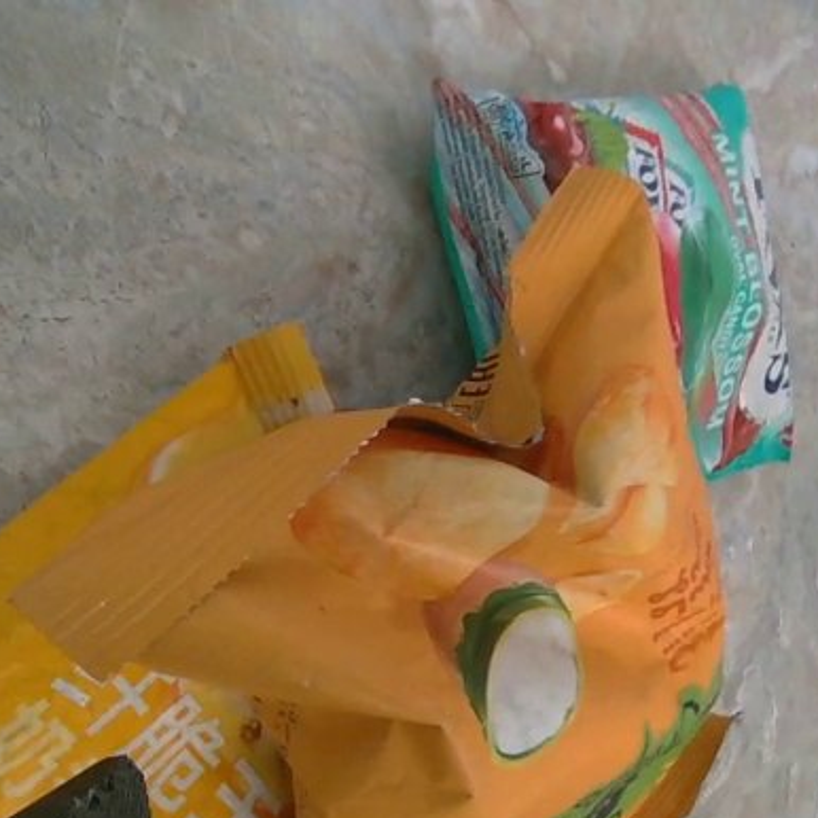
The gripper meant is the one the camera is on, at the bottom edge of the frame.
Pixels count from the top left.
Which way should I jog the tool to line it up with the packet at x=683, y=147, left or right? right
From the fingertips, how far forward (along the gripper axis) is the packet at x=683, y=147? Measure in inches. 7.2
